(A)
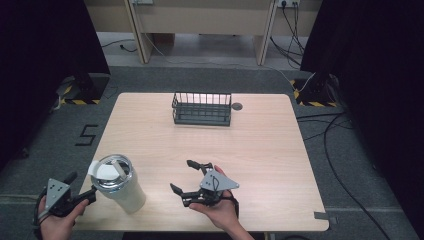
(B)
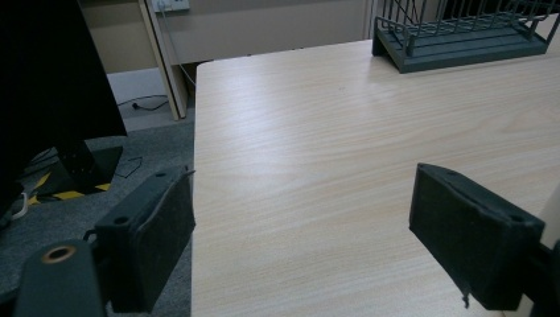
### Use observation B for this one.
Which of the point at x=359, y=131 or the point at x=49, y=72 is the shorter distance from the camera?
the point at x=359, y=131

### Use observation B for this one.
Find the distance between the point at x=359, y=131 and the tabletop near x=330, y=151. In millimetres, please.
49 millimeters

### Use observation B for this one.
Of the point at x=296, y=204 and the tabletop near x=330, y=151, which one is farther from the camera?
the tabletop near x=330, y=151

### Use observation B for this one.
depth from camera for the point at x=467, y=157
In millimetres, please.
259 millimeters

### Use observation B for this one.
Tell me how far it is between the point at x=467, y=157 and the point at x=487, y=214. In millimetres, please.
228 millimeters

